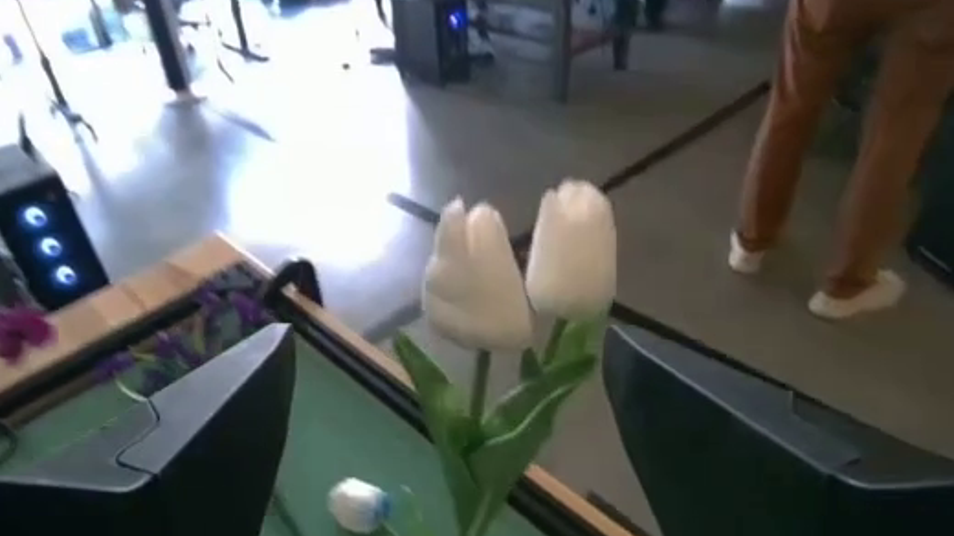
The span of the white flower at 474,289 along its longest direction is 0.04 metres.
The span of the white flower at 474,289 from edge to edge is 0.03 metres.
